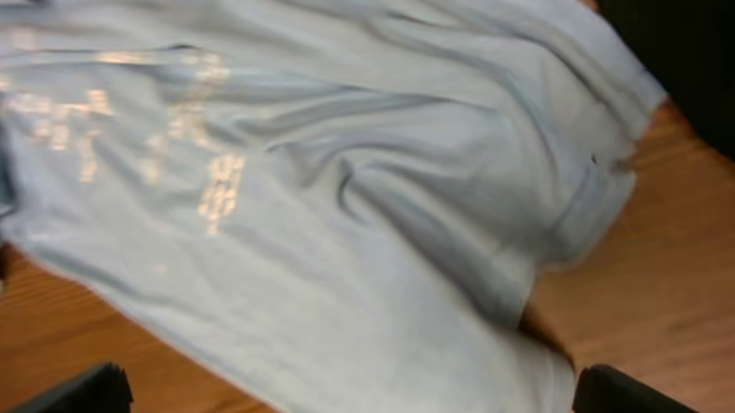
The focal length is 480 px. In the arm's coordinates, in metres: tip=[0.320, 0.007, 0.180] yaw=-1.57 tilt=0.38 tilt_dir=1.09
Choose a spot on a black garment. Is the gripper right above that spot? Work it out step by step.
Black garment: pixel (716, 12)
Spot straight below the gripper: (466, 196)
Error right in the picture: about 0.101 m
Error up in the picture: about 0.091 m
Picture right, in the arm's axes = (cos(yaw), sin(yaw)) = (cos(-1.57), sin(-1.57)) = (0.001, -1.000)
Picture up, in the arm's axes = (-sin(yaw), cos(yaw)) = (1.000, 0.001)
Move = error right * picture right + error up * picture up = 0.101 * (0.001, -1.000) + 0.091 * (1.000, 0.001) = (0.091, -0.101) m
Goal = tip + move = (0.320, 0.007) + (0.091, -0.101) = (0.411, -0.094) m
Distance to move = sqrt(0.091^2 + (-0.101)^2) = 0.136 m
Lined up (within 0.02 m)? 0.136 >= 0.02, so no
